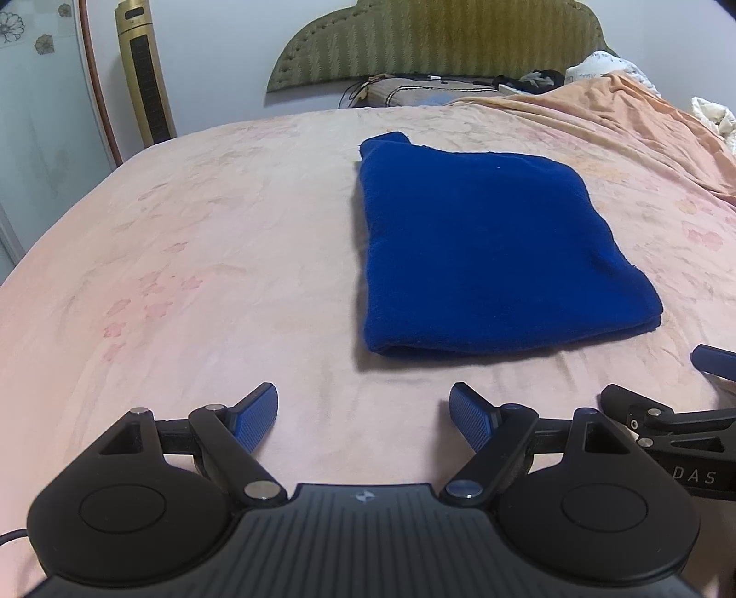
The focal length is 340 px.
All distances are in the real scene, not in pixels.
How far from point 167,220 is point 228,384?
244 mm

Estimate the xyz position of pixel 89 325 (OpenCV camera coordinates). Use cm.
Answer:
(-22.2, 1.6, 21.2)

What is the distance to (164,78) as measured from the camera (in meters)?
0.995

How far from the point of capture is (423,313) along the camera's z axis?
6.65 inches

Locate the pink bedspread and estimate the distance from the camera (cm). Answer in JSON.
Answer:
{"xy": [207, 258], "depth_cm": 26.3}

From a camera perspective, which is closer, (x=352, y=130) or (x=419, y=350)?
(x=419, y=350)

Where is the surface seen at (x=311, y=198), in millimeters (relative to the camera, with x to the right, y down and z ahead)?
(-52, -104, 324)

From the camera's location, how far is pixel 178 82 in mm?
1028

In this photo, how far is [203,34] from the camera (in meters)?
0.923

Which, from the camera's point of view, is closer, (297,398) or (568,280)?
(297,398)

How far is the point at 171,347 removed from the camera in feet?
0.641

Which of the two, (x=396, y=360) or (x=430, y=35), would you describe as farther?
(x=430, y=35)

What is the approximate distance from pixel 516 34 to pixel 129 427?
72.47 inches

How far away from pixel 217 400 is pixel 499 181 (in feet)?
0.850

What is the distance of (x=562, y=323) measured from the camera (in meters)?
0.170

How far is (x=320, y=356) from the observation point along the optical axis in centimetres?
18.9

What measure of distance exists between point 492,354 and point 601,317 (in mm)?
74

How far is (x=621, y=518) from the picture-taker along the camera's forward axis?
0.138 feet
